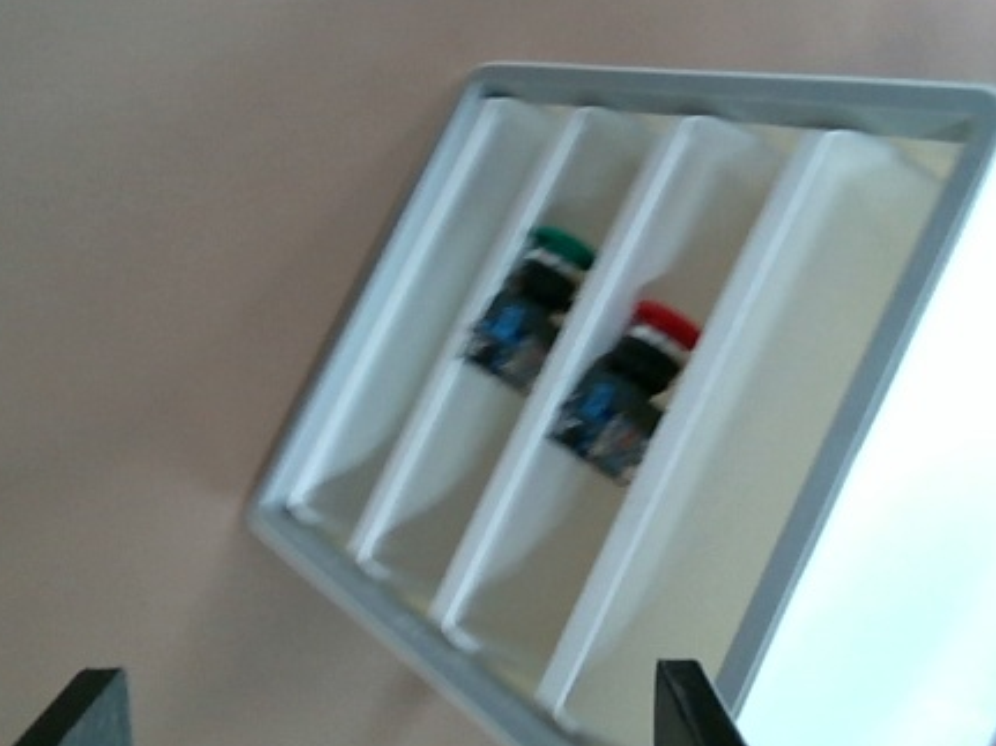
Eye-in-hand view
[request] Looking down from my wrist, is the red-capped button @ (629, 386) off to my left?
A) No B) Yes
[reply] A
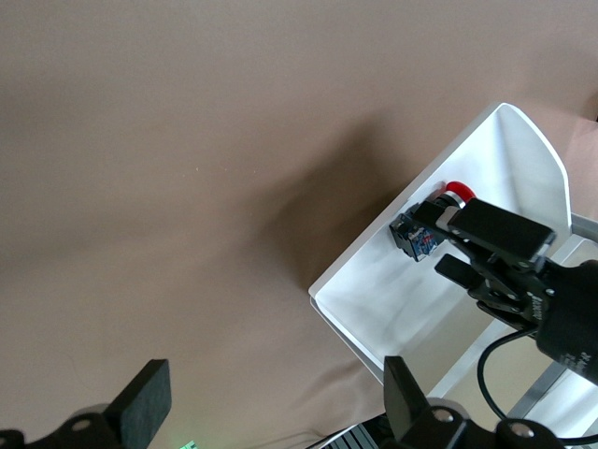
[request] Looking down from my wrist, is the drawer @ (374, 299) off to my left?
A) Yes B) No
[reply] B
